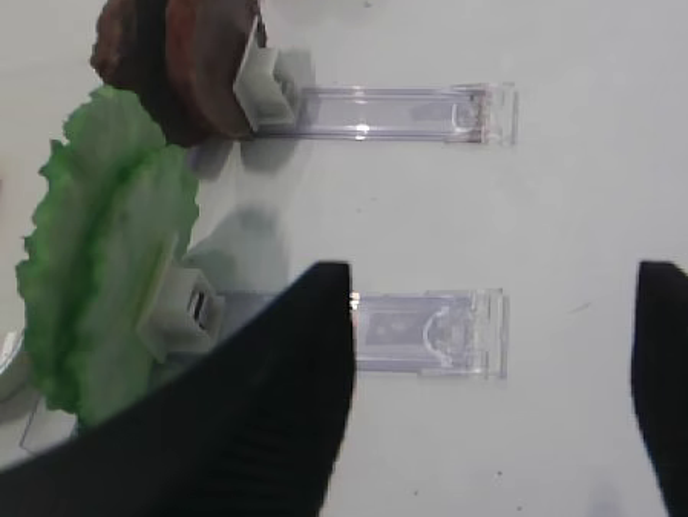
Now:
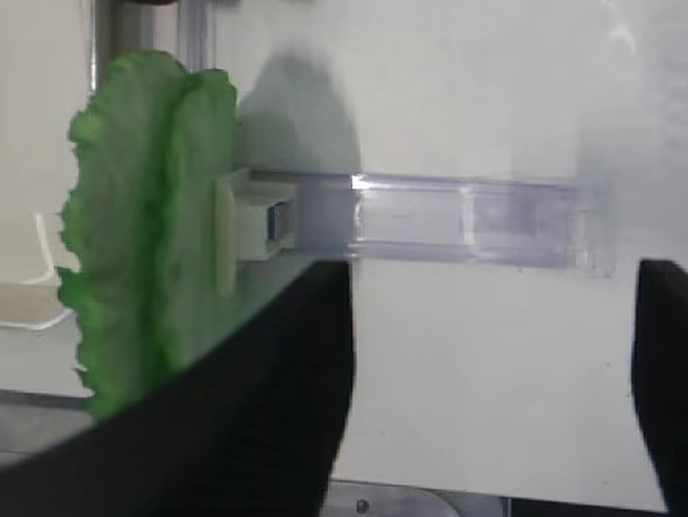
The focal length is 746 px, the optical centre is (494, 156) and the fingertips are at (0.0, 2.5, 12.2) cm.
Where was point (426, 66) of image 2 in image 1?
[356, 217]
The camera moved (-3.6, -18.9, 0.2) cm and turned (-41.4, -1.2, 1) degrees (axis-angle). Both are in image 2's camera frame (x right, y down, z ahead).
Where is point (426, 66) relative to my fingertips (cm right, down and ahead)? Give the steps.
Match in image 1: (356, 217)
Lens distortion: small
Corrected for the turn = (356, 217) rotated by (41.4, 1.2, -1) degrees = (337, -396)
Parallax in y = -396 - 66 = -462 px
Pixels from centre = -396 - 156 = -552 px
Depth = (focal length · move down - pixels from centre · move ahead) / parallax = (746 · (-18.9) - (-552) · 0.2) / (-462) = (-14099.4 - (-110.4)) / (-462) = -13989 / (-462) = 30.3 cm
Right of the camera = (x - centre x) · depth / focal length = (426 - 494) · 30.3 / 746 = -2.8 cm
Down from the camera = (y - centre y) · depth / focal length = (66 - 156) · 30.3 / 746 = -3.7 cm
From the fingertips = (right, down, depth) - fingertips = (-2.8, -3.7, 30.3) - (0.0, 2.5, 12.2) = (-2.8, -6.2, 18.1) cm
Between the fingers? no
